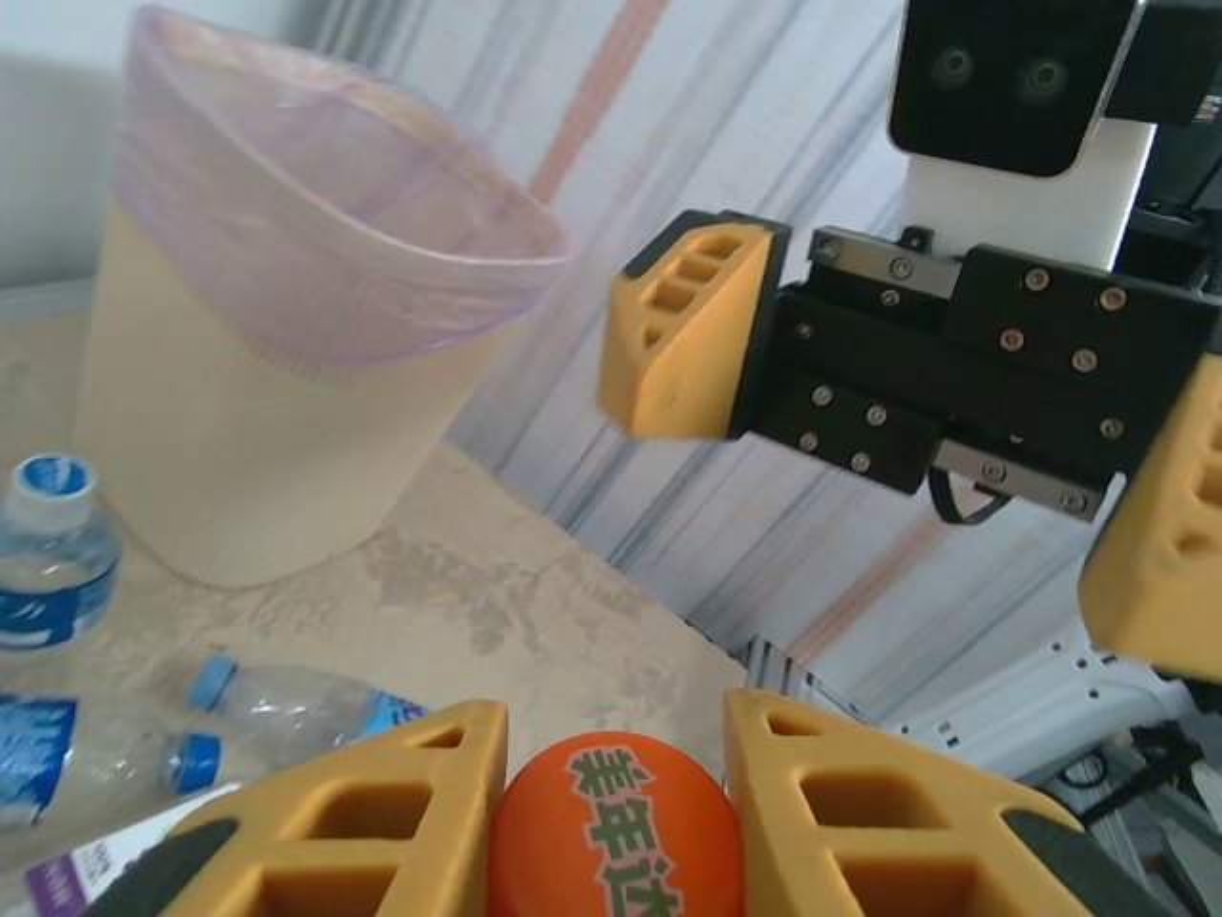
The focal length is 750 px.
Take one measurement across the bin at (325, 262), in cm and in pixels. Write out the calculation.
Actual size: about 38.7 cm
Opposite edges: (217, 584), (369, 75)
Size in the image = sqrt((369 - 217)^2 + (584 - 75)^2) = 531 px
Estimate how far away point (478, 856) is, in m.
0.067
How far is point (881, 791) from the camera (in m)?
0.071
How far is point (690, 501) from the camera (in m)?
0.826
